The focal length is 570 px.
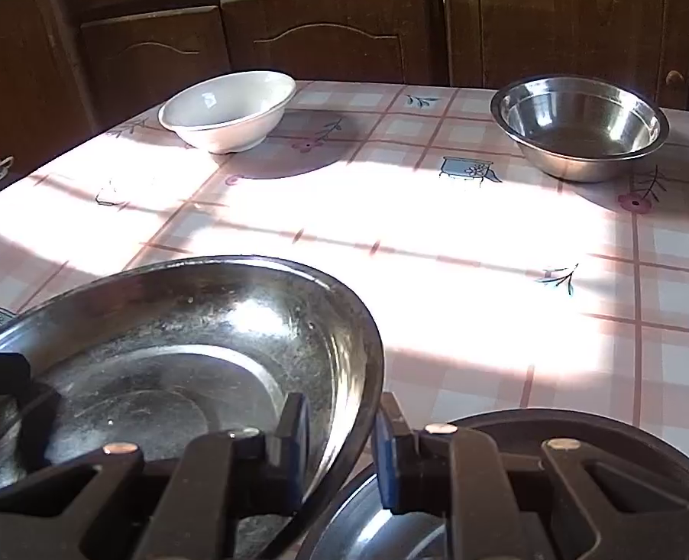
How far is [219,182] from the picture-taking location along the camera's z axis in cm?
55.9

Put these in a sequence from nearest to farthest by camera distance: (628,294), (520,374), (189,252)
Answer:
(520,374), (628,294), (189,252)

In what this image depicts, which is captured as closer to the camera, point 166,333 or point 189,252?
point 166,333

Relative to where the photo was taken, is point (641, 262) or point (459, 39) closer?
point (641, 262)

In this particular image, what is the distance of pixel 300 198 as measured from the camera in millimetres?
517

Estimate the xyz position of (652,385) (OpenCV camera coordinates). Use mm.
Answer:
(188, 65, 306)

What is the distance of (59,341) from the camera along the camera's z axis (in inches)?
8.85

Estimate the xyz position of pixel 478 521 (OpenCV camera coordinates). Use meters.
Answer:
(0.018, 0.032, 0.068)

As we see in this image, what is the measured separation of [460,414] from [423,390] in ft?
0.094

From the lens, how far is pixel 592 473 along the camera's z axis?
82mm

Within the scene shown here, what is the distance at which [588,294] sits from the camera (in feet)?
1.236

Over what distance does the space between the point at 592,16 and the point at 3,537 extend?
848 mm

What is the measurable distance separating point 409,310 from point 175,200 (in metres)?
0.281

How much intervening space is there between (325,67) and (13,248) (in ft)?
2.007

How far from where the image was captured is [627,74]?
71.8 cm

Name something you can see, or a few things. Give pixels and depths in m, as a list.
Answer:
- plate (177, 353): 0.221 m

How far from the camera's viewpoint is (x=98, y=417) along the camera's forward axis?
0.203m

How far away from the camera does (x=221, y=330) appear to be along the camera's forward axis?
0.727 ft
